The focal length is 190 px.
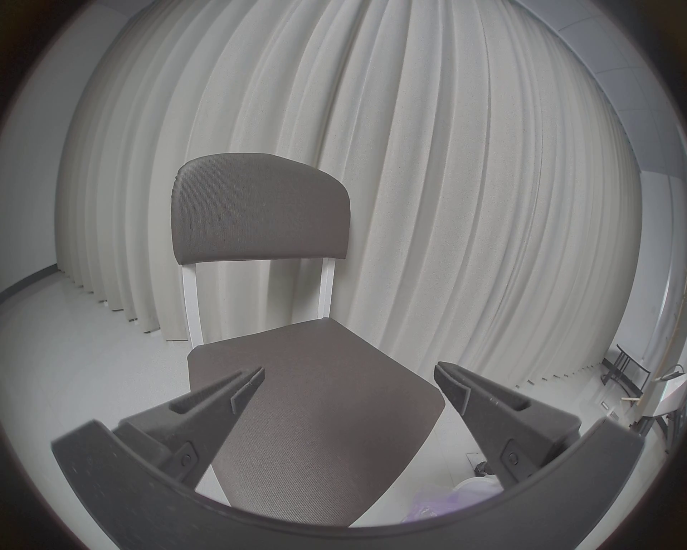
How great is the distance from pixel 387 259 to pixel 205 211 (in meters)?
0.508

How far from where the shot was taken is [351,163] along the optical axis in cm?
49.4

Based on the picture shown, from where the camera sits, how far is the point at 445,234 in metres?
0.583

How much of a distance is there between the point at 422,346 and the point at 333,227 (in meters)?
0.555

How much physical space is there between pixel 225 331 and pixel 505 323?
1.263 m

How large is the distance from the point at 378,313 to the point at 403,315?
0.138 metres

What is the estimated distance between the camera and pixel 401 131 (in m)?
0.503

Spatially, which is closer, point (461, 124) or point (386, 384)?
point (386, 384)

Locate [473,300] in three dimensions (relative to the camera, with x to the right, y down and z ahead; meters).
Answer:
(0.500, 0.094, 0.623)

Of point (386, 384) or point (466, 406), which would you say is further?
point (386, 384)

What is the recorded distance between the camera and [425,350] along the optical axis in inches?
25.60

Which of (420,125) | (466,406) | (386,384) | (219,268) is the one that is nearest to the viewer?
(466,406)

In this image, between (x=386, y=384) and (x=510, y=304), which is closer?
(x=386, y=384)

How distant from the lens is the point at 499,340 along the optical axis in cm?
71.1

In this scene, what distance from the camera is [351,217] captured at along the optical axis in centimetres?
55.0

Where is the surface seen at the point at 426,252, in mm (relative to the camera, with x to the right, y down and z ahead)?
(301, -85, 638)

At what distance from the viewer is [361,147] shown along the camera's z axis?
0.486 m

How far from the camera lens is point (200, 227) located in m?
0.256

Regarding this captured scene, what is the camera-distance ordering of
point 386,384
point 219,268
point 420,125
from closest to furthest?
1. point 386,384
2. point 420,125
3. point 219,268

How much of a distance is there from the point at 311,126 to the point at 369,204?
0.311 m

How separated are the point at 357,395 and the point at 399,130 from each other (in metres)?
0.742

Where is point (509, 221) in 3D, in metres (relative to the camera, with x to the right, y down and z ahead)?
(0.599, -0.195, 0.515)

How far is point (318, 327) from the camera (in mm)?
481
